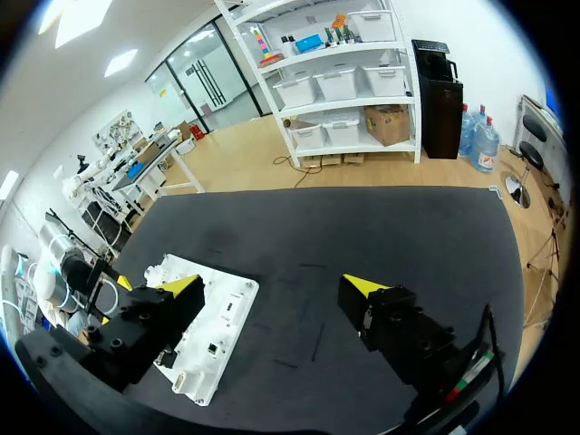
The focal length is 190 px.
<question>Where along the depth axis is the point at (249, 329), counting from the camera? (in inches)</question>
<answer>roughly 9.9 inches</answer>
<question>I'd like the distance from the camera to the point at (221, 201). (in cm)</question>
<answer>roughly 51.7 centimeters</answer>
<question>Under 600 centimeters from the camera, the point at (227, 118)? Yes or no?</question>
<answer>yes</answer>
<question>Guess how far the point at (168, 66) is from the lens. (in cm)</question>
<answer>roughly 241.8 centimeters</answer>
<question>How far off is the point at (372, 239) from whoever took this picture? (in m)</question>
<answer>roughly 0.277 meters</answer>
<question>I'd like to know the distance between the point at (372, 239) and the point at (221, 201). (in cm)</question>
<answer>roughly 39.8 centimeters</answer>
